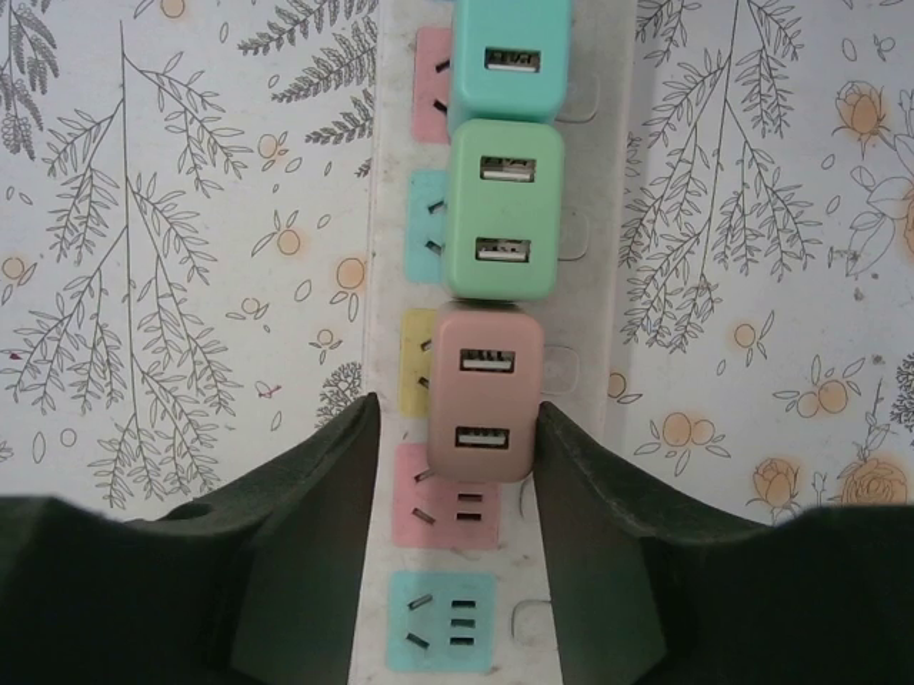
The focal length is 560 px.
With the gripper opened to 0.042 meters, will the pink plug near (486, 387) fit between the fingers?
yes
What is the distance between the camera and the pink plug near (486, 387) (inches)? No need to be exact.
I'd estimate 5 inches.
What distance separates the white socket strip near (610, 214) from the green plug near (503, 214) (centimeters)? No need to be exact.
Just about 6 centimeters.
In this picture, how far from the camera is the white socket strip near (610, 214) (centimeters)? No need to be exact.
Close to 17 centimeters.
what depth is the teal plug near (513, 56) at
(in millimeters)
Looks like 126 millimeters.
